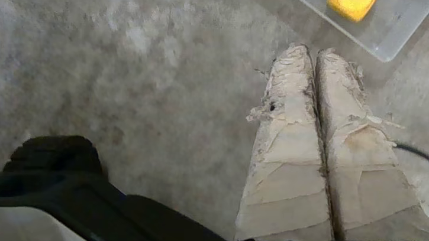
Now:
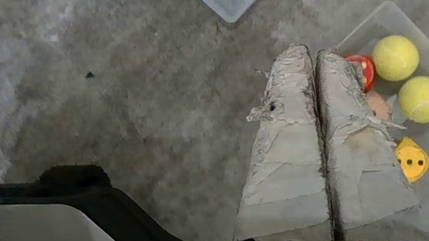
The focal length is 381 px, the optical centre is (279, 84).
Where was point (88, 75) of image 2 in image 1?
out of view
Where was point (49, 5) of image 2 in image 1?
out of view
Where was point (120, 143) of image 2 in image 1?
[45, 48]
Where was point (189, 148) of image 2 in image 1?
[120, 36]
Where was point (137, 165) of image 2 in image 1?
[70, 66]
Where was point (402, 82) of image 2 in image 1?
out of view
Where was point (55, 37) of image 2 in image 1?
out of view
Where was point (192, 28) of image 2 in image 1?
out of view
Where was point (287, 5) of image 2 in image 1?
out of view
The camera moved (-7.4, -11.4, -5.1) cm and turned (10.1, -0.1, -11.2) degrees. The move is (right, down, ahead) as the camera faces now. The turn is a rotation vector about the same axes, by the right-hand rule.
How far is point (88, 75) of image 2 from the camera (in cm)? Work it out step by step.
Same point in image 1: out of view, so can't triangulate
Depth by eye ~ 60.5 cm
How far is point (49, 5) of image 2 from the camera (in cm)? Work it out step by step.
Same point in image 1: out of view, so can't triangulate
Depth by eye ~ 61.8 cm
